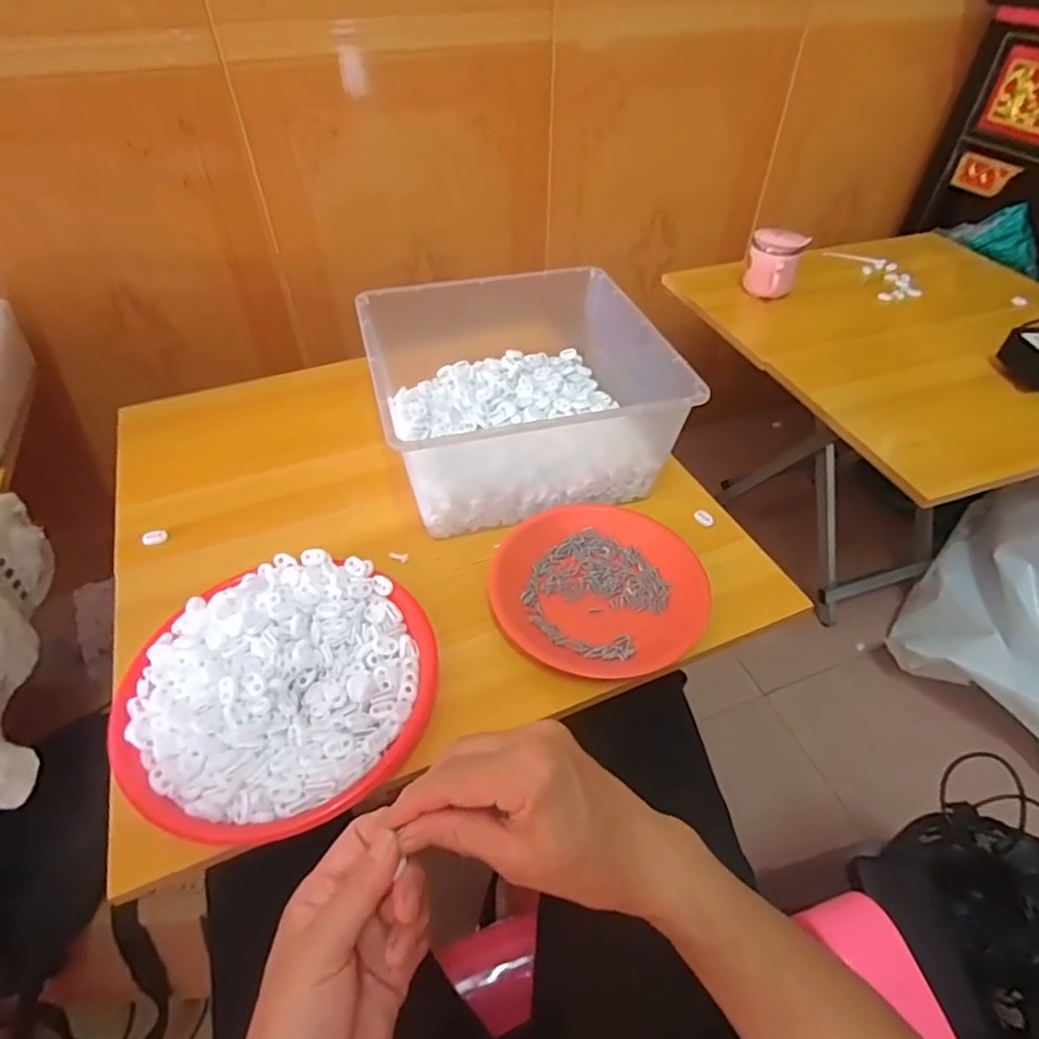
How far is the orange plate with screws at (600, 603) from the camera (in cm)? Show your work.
Edge pixels: (487, 591), (711, 591)
Physical size ≈ 21.2 cm
Apparent size = 711 - 487 = 224 px
Focal length ≈ 610 px
Depth = focal length × physical size / apparent size = 610 × 21.2 / 224 = 57.7 cm
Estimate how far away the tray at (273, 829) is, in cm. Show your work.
Edge pixels: (112, 705), (434, 705)
Physical size ≈ 25.9 cm
Apparent size = 434 - 112 = 322 px
Depth = focal length × physical size / apparent size = 610 × 25.9 / 322 = 49.1 cm
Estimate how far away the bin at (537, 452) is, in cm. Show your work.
Edge pixels: (388, 443), (702, 381)
Physical size ≈ 35.3 cm
Apparent size = √((702 - 388)² + (443 - 381)²) = 320 px
Depth = focal length × physical size / apparent size = 610 × 35.3 / 320 = 67.3 cm
